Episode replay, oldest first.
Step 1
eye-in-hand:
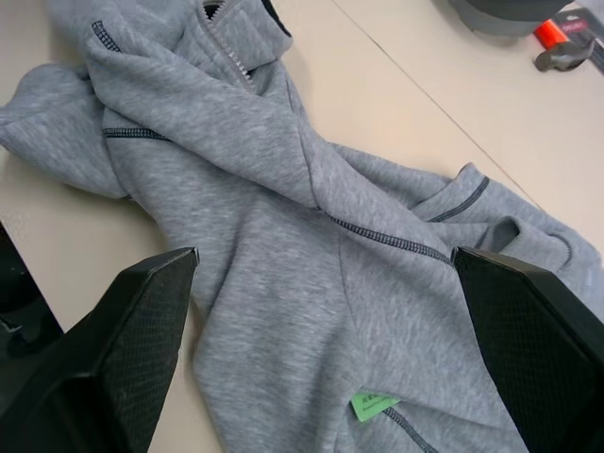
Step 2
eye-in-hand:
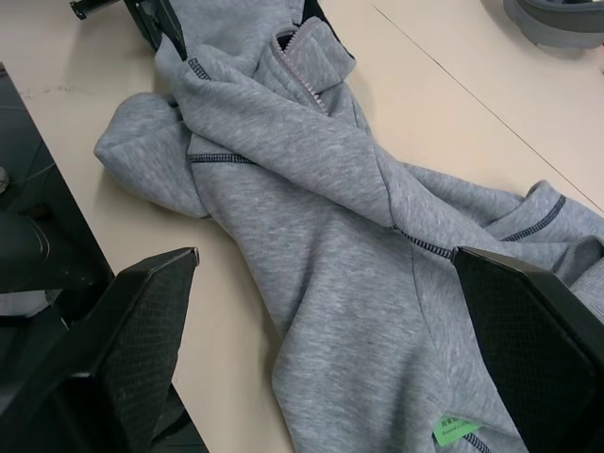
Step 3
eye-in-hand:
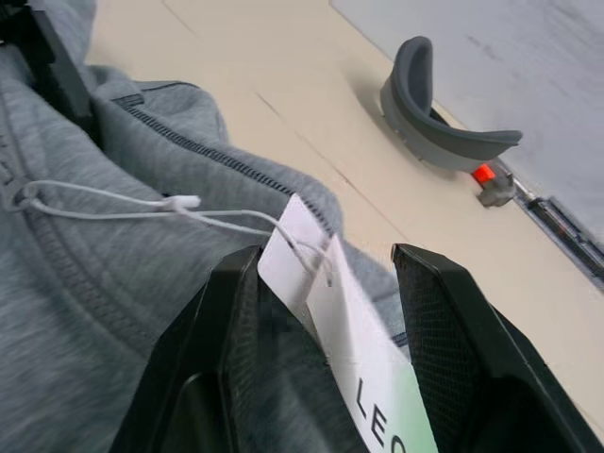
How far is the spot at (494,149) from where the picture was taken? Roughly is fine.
14 inches.
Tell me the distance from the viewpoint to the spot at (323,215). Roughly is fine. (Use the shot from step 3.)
5 inches.
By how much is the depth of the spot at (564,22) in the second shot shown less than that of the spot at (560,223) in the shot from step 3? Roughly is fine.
4 inches.
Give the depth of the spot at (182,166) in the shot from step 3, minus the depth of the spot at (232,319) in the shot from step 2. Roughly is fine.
-5 inches.
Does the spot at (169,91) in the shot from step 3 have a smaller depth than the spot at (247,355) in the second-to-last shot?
Yes.
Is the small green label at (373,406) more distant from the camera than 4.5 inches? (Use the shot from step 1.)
Yes.
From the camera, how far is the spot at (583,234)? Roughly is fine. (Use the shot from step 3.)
21 inches.
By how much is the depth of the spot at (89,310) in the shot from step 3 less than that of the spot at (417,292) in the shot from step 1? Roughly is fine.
5 inches.
